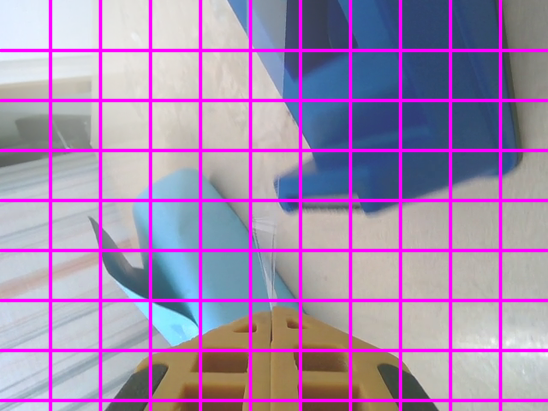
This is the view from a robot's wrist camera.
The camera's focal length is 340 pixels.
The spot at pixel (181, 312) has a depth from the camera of 25.5 centimetres.
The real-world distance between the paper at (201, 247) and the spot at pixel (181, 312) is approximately 5.1 centimetres.
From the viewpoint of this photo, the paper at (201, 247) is 26.2 centimetres away.
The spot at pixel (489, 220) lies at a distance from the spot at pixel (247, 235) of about 19.0 centimetres.
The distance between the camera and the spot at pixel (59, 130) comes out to 351.8 centimetres.
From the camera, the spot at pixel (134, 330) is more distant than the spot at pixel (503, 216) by 70.4 centimetres.
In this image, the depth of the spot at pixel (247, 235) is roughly 28.7 centimetres.
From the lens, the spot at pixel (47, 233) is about 79.4 centimetres away.
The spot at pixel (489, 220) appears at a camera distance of 12.9 centimetres.
